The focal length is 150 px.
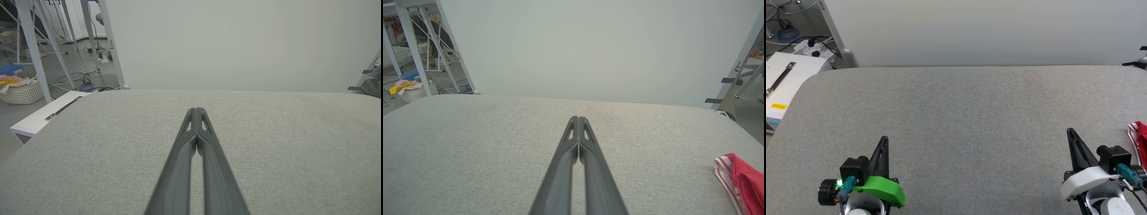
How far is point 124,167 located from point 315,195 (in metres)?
0.295

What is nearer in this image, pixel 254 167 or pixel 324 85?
pixel 254 167

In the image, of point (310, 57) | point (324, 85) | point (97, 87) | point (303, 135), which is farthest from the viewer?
point (97, 87)

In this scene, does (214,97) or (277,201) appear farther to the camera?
(214,97)

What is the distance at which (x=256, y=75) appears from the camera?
0.678 m

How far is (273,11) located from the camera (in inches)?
20.83

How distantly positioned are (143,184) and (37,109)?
122.0cm

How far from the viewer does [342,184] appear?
0.213 metres

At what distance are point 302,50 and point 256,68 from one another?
0.198 meters

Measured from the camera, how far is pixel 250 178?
221mm

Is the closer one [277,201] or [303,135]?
[277,201]

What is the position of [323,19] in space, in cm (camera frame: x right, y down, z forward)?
(51.6, -31.8, 53.3)

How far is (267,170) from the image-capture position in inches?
9.12

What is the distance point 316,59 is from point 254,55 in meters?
0.280

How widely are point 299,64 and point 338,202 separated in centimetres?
61.2

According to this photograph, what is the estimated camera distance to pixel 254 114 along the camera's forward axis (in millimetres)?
348

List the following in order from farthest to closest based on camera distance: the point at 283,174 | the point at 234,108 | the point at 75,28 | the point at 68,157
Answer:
the point at 75,28
the point at 234,108
the point at 68,157
the point at 283,174

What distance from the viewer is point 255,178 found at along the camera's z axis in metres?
0.222

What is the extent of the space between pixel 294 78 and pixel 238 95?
1.419 ft

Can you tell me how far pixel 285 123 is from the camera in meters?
0.324

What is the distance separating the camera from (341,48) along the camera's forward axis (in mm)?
589

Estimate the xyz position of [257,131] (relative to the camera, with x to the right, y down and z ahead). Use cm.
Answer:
(14.0, 6.1, 30.1)

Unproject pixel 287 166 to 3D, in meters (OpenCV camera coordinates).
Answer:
(0.161, 0.108, 0.236)
